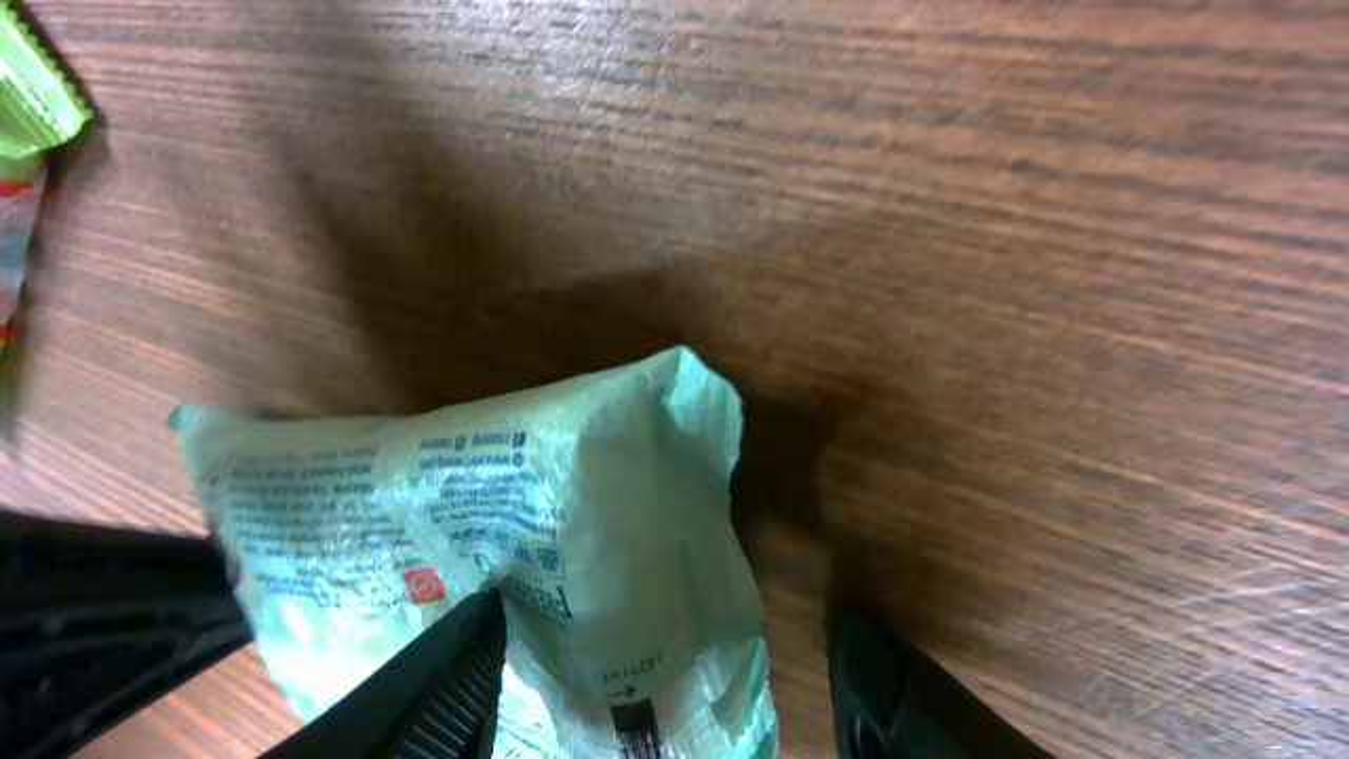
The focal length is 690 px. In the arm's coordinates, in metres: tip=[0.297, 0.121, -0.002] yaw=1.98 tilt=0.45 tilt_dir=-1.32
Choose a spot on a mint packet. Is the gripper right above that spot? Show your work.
Mint packet: at (540, 492)
Spot straight below the gripper: (666, 628)
Gap right in the image ≈ -0.009 m
Gap up in the image ≈ 0.027 m
Image right, in the arm's axes = (cos(yaw), sin(yaw)) = (cos(1.98), sin(1.98)) = (-0.398, 0.917)
Image up, in the arm's axes = (-sin(yaw), cos(yaw)) = (-0.917, -0.398)
Move = gap right × image right + gap up × image up = -0.009 × (-0.398, 0.917) + 0.027 × (-0.917, -0.398) = (-0.021, -0.019) m
Goal = tip + move = (0.297, 0.121) + (-0.021, -0.019) = (0.276, 0.102) m
Length of the move = √((-0.021)² + (-0.019)²) = 0.028 m
Lined up (within 0.02 m)? 0.028 ≥ 0.02, so no
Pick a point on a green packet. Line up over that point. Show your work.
Green packet: at (45, 108)
Spot straight below the gripper: (666, 628)
Gap right in the image ≈ -0.146 m
Gap up in the image ≈ 0.069 m
Image right, in the arm's axes = (cos(yaw), sin(yaw)) = (cos(1.98), sin(1.98)) = (-0.398, 0.917)
Image up, in the arm's axes = (-sin(yaw), cos(yaw)) = (-0.917, -0.398)
Move = gap right × image right + gap up × image up = -0.146 × (-0.398, 0.917) + 0.069 × (-0.917, -0.398) = (-0.005, -0.161) m
Goal = tip + move = (0.297, 0.121) + (-0.005, -0.161) = (0.292, -0.040) m
Length of the move = √((-0.005)² + (-0.161)²) = 0.161 m
Lined up already (within 0.02 m)? 0.161 ≥ 0.02, so no
